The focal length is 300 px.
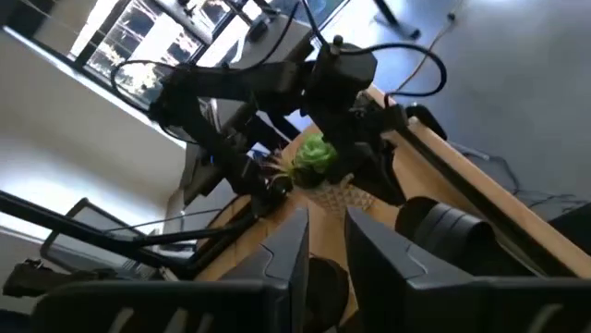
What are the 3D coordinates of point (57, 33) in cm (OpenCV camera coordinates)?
(-244.9, -134.4, 297.1)

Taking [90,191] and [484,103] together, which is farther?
[90,191]

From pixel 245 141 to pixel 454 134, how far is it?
1187 millimetres

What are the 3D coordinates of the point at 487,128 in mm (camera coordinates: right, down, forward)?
(961, -202, 1523)

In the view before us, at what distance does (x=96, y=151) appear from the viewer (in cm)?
342.8

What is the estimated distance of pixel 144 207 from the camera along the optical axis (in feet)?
12.244

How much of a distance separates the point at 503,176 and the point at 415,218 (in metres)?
1.104

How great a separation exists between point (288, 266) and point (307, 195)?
0.503m

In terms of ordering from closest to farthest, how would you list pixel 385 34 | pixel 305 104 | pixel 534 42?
pixel 305 104
pixel 534 42
pixel 385 34

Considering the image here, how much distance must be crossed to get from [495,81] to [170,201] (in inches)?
148.87

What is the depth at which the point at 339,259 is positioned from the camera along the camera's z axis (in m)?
0.586

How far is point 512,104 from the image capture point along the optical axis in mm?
1495

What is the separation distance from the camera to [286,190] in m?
0.807

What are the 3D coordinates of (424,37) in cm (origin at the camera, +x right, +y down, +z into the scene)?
(96.8, -101.3, 231.3)

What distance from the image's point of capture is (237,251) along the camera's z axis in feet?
2.741

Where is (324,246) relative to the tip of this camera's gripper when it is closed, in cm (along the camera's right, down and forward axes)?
(4.1, 14.9, 52.1)

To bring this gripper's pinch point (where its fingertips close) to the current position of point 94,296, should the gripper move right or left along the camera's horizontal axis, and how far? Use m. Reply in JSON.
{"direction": "left", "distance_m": 0.034}

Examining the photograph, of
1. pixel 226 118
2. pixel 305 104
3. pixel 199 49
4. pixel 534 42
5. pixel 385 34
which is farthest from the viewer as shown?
pixel 199 49

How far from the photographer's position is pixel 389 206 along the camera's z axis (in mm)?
572

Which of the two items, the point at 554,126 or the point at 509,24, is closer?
the point at 554,126

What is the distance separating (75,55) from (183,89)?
11.591 feet

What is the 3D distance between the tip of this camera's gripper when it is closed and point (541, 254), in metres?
0.387

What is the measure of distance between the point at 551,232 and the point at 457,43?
2.046 m

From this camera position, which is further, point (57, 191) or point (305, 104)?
point (57, 191)

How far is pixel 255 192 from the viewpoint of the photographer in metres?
0.803

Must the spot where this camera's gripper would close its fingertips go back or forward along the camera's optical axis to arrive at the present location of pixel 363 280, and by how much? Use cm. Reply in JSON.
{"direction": "back", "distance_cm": 2.6}

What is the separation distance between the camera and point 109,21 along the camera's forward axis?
3066 millimetres
